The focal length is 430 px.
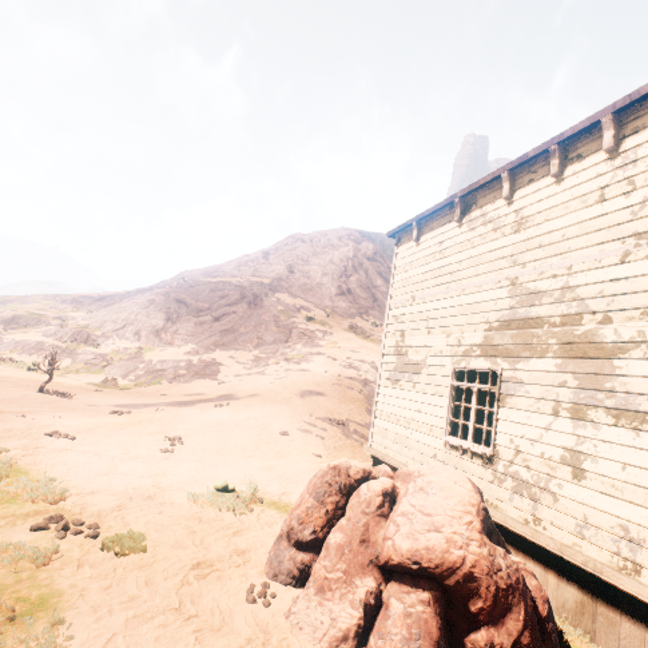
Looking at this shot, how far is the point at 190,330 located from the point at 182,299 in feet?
13.2

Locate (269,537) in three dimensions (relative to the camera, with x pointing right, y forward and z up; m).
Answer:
(-0.93, 7.06, -3.50)

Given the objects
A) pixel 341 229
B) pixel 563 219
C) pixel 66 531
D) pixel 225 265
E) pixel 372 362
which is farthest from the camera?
pixel 341 229

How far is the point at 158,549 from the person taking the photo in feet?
19.4

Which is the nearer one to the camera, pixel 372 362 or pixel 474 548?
pixel 474 548

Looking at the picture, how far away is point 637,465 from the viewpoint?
215 inches

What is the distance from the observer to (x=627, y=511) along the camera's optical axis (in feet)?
18.0

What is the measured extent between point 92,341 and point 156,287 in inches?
752

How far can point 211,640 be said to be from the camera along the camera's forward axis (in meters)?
4.24

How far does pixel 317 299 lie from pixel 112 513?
38325mm

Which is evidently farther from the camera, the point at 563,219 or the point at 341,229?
the point at 341,229

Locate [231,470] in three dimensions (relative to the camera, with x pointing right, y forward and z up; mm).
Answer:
(-2385, 10824, -3729)

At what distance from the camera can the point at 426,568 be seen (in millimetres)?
4873

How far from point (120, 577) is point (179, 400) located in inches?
577

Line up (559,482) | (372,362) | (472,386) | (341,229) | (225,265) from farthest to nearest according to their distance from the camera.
(341,229) > (225,265) > (372,362) > (472,386) > (559,482)

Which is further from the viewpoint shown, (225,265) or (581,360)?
(225,265)

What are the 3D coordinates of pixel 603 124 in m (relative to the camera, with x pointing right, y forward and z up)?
(4.04, 6.53, 2.92)

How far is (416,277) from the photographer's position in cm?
1121

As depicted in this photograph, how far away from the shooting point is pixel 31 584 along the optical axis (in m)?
4.48

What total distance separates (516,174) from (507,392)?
4.06 metres

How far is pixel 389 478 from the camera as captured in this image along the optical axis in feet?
20.0

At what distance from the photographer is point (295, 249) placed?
54722mm

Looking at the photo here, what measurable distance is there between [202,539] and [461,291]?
6.78m
